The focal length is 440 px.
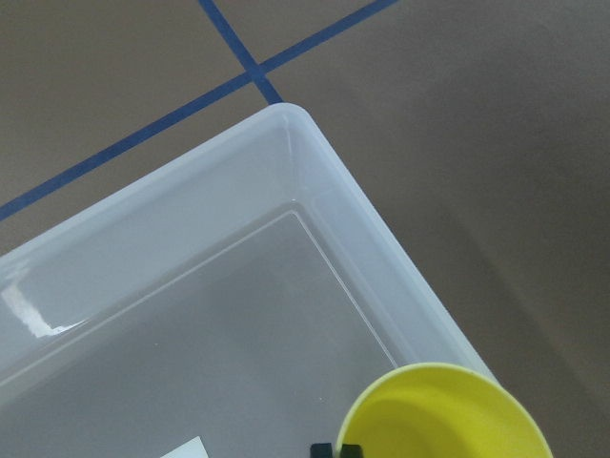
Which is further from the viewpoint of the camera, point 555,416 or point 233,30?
point 233,30

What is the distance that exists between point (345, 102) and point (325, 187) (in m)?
0.116

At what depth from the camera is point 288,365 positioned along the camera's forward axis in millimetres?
265

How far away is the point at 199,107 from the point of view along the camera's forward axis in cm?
32.0

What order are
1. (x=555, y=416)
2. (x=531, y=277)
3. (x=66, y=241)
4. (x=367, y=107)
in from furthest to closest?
(x=367, y=107) → (x=531, y=277) → (x=555, y=416) → (x=66, y=241)

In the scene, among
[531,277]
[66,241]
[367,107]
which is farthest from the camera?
[367,107]

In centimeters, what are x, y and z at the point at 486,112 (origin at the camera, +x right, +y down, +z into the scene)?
(12.7, -8.4, 31.2)

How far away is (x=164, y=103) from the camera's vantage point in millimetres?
322

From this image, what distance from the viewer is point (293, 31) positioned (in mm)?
336

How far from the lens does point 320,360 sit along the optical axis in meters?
0.266

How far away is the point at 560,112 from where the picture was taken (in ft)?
1.016

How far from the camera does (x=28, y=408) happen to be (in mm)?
263

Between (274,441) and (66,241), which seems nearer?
(66,241)

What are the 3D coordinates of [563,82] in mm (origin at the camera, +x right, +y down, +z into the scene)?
(185, -107, 316)

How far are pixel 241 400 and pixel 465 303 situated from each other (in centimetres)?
14.7

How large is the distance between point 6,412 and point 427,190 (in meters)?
0.295

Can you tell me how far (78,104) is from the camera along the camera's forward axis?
1.061ft

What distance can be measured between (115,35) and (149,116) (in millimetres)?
79

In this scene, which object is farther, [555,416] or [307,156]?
[555,416]

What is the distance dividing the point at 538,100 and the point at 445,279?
0.148 meters

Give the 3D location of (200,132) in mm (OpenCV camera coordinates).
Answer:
(-74, -70, 314)

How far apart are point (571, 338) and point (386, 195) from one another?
0.464ft

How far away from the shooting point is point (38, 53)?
337 millimetres
